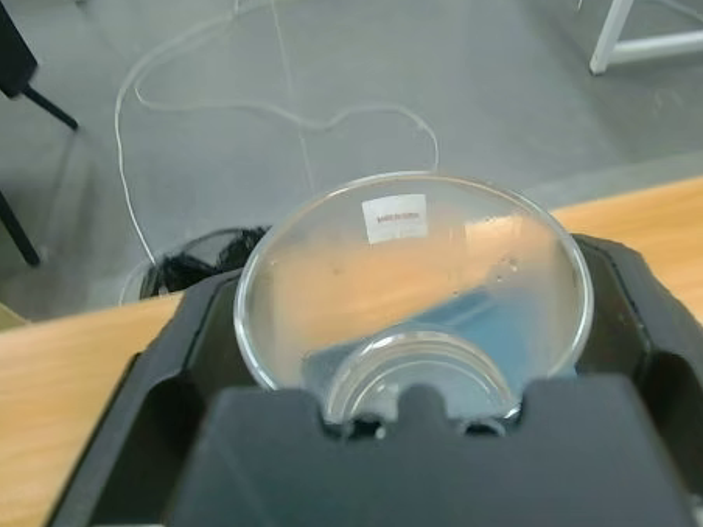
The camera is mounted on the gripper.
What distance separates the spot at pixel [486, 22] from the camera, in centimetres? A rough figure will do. Roughly 175 centimetres from the viewpoint.
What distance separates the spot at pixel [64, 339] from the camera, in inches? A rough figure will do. Roughly 10 inches.
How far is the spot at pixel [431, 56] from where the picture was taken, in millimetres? It's about 1659 millimetres away.
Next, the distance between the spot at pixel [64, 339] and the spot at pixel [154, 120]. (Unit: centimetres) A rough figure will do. I get 149 centimetres.
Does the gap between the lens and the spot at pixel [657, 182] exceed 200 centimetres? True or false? false
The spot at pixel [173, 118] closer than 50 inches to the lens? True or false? false
